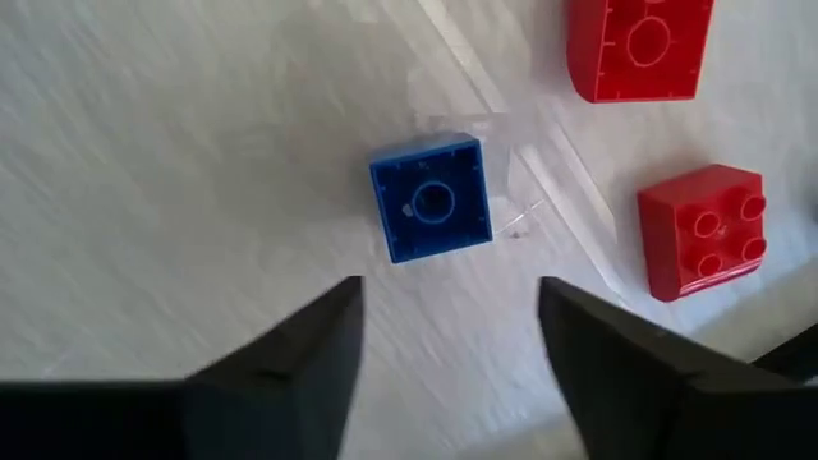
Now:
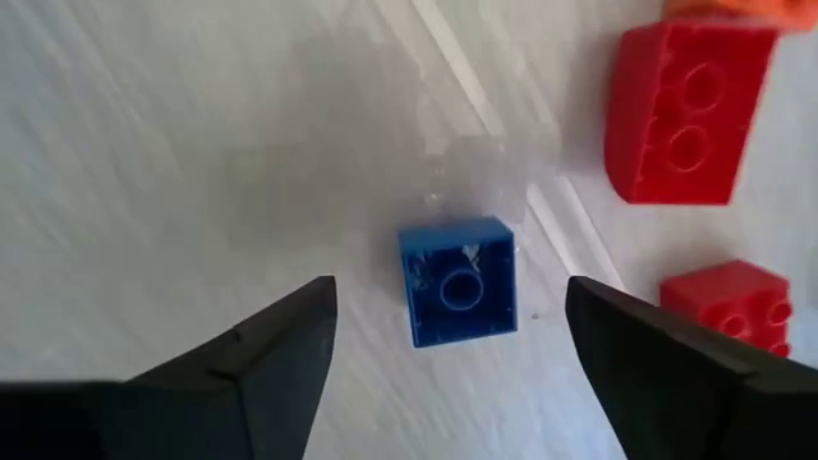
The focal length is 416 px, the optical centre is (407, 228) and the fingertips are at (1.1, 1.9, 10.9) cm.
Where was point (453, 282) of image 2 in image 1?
[424, 195]
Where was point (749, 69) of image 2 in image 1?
out of view
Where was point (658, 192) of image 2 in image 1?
[620, 89]
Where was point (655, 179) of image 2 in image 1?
[615, 76]
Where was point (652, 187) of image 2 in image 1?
[613, 84]
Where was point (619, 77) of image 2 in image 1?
out of view
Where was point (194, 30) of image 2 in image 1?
out of view
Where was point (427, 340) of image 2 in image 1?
[404, 254]
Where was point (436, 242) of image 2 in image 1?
[404, 155]
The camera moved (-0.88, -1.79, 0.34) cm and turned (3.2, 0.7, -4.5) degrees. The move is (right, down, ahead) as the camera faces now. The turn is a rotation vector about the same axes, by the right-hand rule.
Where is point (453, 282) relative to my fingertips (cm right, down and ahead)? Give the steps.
In image 1: (424, 195)
Lens distortion: small
With the camera's turn undone = (424, 195) rotated by (-3.2, -0.7, 4.5) degrees = (420, 220)
Shift in y = 220 - 282 = -62 px
Pixels from centre = 220 - 228 = -8 px
Depth = (focal length × move down - pixels from centre × move ahead) / shift = (416 × (-1.79) - (-8) × 0.34) / (-62) = (-744.64 - (-2.72)) / (-62) = -741.92 / (-62) = 12.0 cm
Right of the camera = (x - centre x) × depth / focal length = (453 - 407) × 12.0 / 416 = 1.3 cm
Down from the camera = (y - centre y) × depth / focal length = (282 - 228) × 12.0 / 416 = 1.6 cm
From the fingertips = (right, down, depth) - fingertips = (1.3, 1.6, 12.0) - (1.1, 1.9, 10.9) = (0.2, -0.3, 1.1) cm
Would closing now pinch that exact spot? maybe
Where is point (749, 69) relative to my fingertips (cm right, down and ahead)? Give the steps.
In image 1: out of view, so can't triangulate
Estimated depth ≈ 10.7 cm
Right of the camera ≈ 8.9 cm
Down from the camera ≈ -4.2 cm
From the fingertips = (right, down, depth) - fingertips = (8.9, -4.2, 10.7) - (1.1, 1.9, 10.9) = (7.8, -6.1, -0.2) cm
Would closing now pinch that exact spot? no
